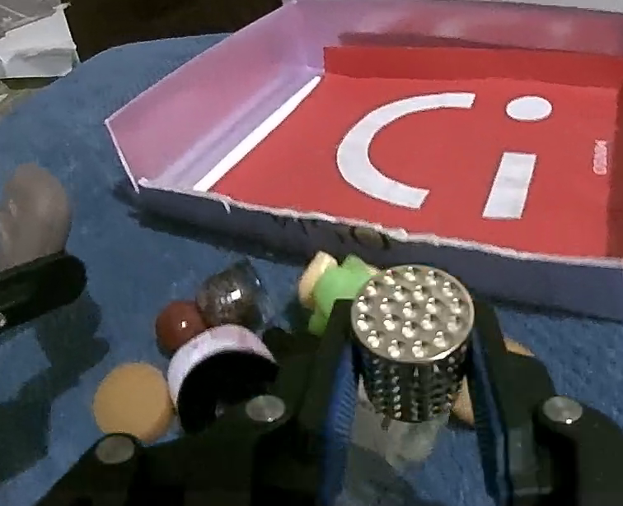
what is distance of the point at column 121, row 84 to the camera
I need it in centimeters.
54

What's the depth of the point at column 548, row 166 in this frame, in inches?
11

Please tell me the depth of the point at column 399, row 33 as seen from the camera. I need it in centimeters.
38

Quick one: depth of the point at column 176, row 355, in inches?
8

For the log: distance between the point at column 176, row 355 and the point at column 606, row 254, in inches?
8

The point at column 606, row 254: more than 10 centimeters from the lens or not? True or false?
true

